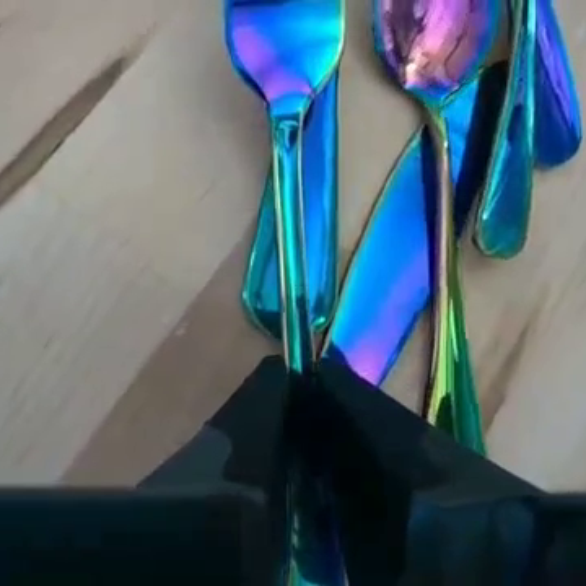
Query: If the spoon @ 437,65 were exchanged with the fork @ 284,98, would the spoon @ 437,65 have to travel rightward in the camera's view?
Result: No.
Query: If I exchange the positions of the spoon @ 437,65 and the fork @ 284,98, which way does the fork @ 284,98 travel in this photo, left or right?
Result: Right.
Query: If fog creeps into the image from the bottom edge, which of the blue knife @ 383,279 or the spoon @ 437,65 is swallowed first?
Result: The blue knife.
